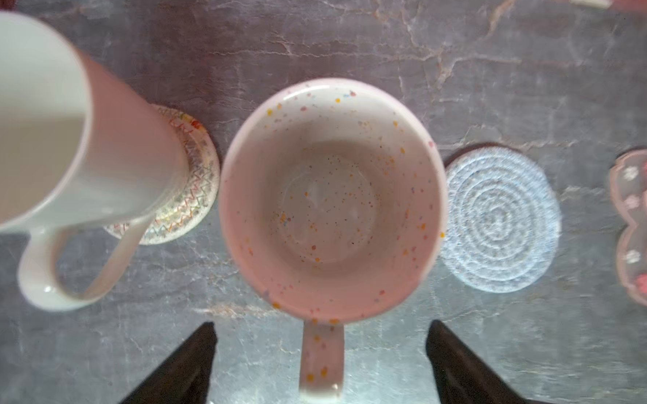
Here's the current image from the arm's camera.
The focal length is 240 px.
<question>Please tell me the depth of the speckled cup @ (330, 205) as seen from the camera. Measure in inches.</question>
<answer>about 7.4 in</answer>
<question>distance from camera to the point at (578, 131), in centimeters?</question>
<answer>about 21.2 cm</answer>
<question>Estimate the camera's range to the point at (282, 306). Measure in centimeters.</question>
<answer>about 9.2 cm</answer>
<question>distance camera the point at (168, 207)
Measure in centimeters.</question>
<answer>about 19.1 cm</answer>
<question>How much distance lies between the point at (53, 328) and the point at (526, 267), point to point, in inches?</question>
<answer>about 14.6 in</answer>
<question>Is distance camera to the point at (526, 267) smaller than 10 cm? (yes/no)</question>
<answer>no</answer>
